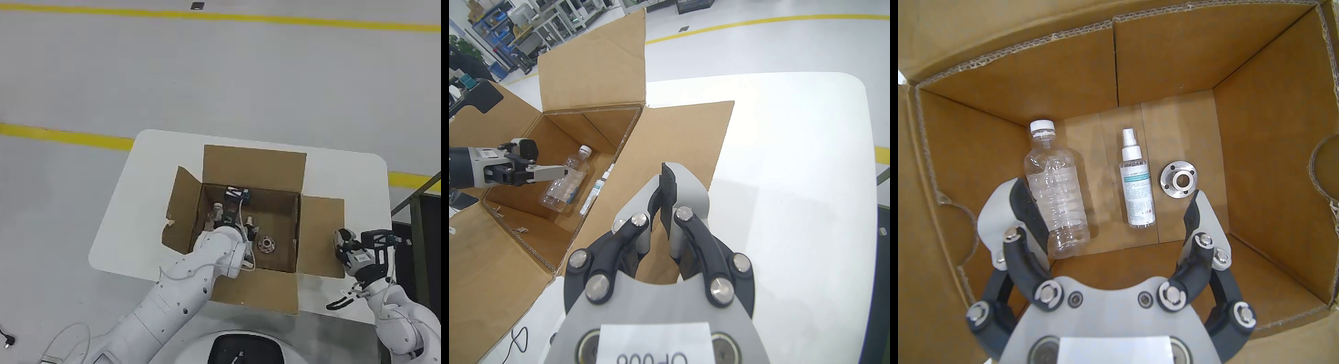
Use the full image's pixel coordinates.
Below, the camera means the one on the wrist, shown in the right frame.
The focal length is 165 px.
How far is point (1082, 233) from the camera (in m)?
0.237
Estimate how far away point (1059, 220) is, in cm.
21.8
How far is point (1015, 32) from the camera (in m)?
0.090
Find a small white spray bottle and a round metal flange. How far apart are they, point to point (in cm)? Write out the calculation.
Small white spray bottle: pixel (1136, 186), depth ~ 22.2 cm
Round metal flange: pixel (1178, 179), depth ~ 24.6 cm
Offset in the image plane ~ 6.8 cm
Depth offset = 24.6 - 22.2 = 2.4 cm
Distance = sqrt(offset in the image plane**2 + depth offset**2) = sqrt(6.8**2 + 2.4**2) = 7.2 cm
